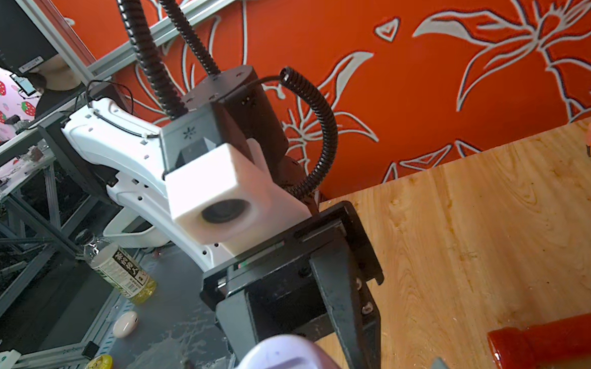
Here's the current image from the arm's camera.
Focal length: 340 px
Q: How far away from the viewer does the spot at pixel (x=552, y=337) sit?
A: 13.1 in
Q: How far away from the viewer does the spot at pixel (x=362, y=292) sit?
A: 7.4 in
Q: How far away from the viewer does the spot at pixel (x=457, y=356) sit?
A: 15.6 in
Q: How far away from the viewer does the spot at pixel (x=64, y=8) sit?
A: 25.6 in
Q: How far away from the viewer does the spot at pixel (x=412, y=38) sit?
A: 23.4 in
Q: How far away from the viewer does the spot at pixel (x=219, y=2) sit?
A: 23.0 in
